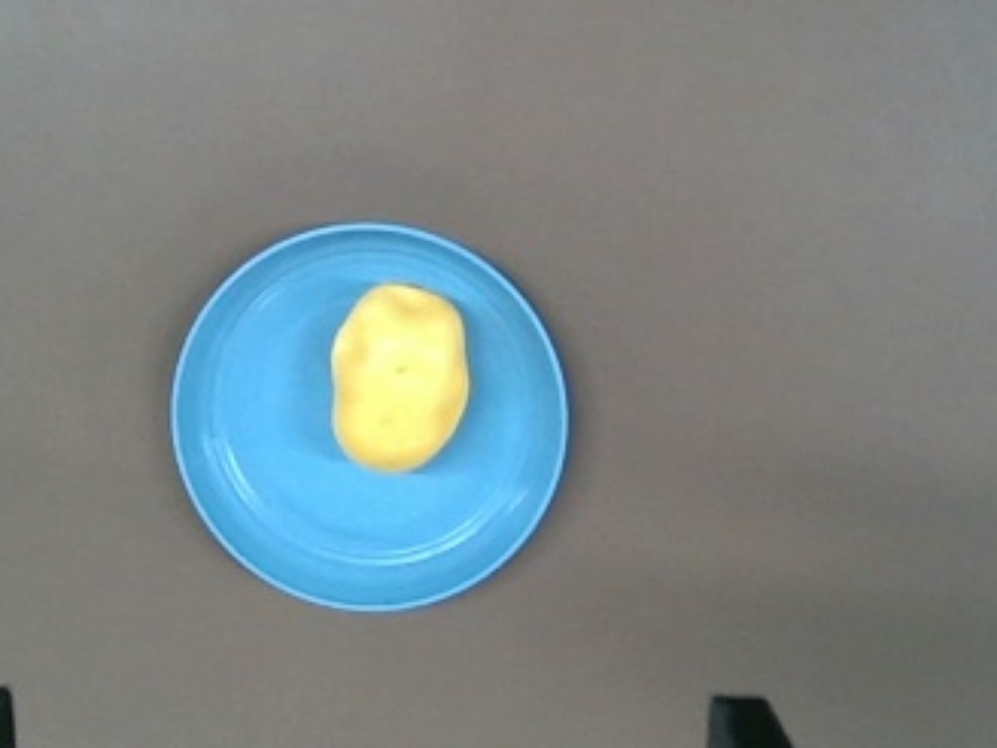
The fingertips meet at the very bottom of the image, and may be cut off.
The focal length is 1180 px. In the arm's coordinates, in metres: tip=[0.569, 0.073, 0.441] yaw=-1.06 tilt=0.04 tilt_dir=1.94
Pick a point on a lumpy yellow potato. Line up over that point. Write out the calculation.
Lumpy yellow potato: pixel (402, 335)
Where the gripper would land: (455, 324)
Gap right in the image ≈ -0.025 m
Gap up in the image ≈ -0.004 m
Image right, in the arm's axes = (cos(yaw), sin(yaw)) = (cos(-1.06), sin(-1.06)) = (0.489, -0.872)
Image up, in the arm's axes = (-sin(yaw), cos(yaw)) = (0.872, 0.489)
Move = gap right × image right + gap up × image up = -0.025 × (0.489, -0.872) + (-0.004) × (0.872, 0.489) = (-0.016, 0.020) m
New position = tip + move = (0.569, 0.073) + (-0.016, 0.020) = (0.553, 0.093) m
Distance to move = √((-0.016)² + 0.020²) = 0.026 m
Lined up before moving (within 0.02 m)? 0.026 ≥ 0.02, so no
